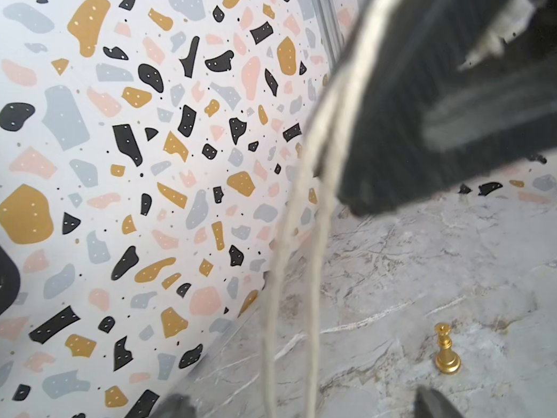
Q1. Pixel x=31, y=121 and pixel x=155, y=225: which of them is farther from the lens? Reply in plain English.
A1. Pixel x=155, y=225, by depth.

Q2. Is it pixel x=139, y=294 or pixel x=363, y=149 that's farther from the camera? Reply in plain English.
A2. I think pixel x=139, y=294.

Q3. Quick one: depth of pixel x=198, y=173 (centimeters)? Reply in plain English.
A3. Its depth is about 61.7 centimeters.

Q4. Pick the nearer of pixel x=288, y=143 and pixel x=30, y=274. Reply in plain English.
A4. I'd say pixel x=30, y=274.

